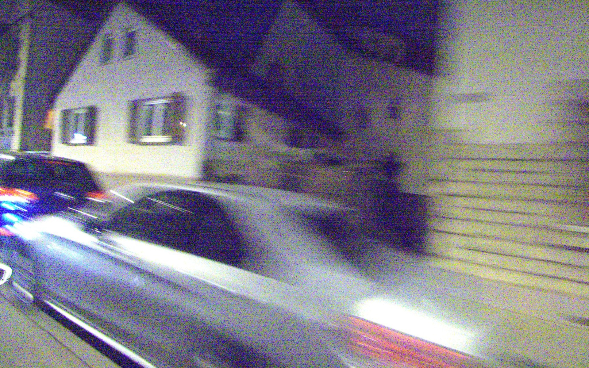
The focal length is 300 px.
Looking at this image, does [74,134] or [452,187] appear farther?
[74,134]

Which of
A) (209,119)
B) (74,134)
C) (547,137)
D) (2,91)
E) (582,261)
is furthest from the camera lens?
(2,91)

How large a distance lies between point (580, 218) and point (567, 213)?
334 millimetres

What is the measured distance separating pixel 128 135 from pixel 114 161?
1114 mm

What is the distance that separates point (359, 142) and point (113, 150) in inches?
428

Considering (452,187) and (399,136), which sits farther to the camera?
(399,136)

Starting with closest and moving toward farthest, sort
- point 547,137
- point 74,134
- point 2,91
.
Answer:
point 547,137, point 74,134, point 2,91

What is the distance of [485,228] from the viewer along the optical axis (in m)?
4.62

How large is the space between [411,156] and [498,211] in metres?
13.2

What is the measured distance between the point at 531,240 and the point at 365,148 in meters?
11.8

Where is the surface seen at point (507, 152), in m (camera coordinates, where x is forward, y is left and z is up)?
(4.48, -3.14, 0.57)

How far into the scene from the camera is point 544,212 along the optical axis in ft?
14.0

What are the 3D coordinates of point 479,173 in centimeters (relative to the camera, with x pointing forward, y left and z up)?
(468, -283, 28)

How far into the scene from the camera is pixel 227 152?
8.74 metres

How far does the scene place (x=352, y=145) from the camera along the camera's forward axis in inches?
609

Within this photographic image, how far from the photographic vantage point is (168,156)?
855 cm

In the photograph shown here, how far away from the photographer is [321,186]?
20.9 ft

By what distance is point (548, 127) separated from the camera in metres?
4.29

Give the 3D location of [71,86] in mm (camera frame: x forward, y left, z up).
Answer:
(11681, 8673, 3930)

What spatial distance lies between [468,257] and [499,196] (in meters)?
1.01

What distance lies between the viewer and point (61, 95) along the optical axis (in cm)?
1210

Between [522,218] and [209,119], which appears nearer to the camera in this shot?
[522,218]

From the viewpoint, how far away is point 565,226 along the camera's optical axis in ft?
13.6
